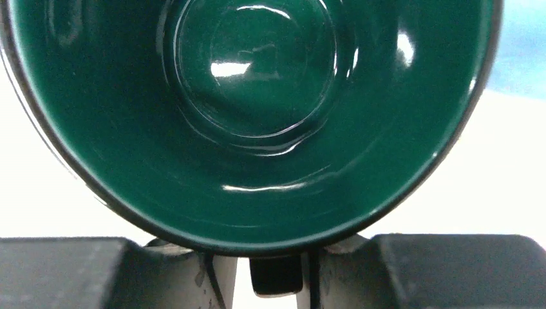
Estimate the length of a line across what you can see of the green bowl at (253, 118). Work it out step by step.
Real size ≈ 10.3 cm
Edge pixels: (37, 128), (461, 128)
Size in pixels = 461 - 37 = 424 px
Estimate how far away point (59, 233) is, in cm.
15.7
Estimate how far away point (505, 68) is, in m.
0.137
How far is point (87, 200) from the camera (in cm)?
15.2
